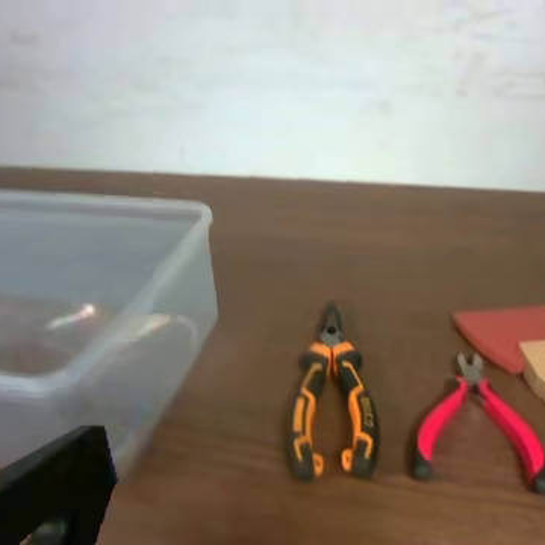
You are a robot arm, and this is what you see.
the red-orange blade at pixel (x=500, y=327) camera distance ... 37.9 cm
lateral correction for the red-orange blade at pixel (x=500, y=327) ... right
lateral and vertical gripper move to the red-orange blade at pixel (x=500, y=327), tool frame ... right: 12.0 cm; down: 12.6 cm
